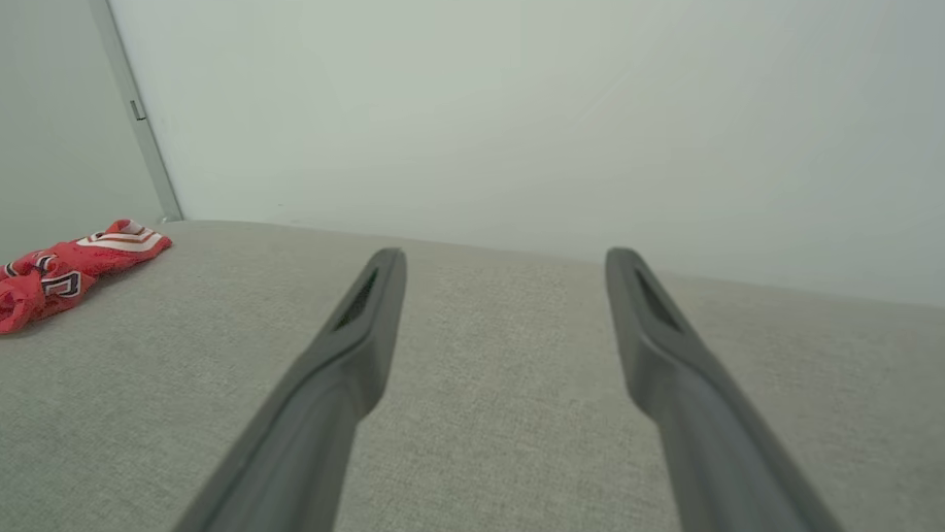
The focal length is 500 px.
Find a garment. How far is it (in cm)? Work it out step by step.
Location: (27, 280)
Opposite edges: (18, 258), (39, 320)
Apparent size = √((39 - 18)² + (320 - 258)²) = 65 px
Real size ≈ 5.6 cm
Distance from the camera = focal length × real size / apparent size = 500 × 5.6 / 65 = 43.1 cm
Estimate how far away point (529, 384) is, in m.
0.310
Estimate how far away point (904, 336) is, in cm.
34.5
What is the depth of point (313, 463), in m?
0.069
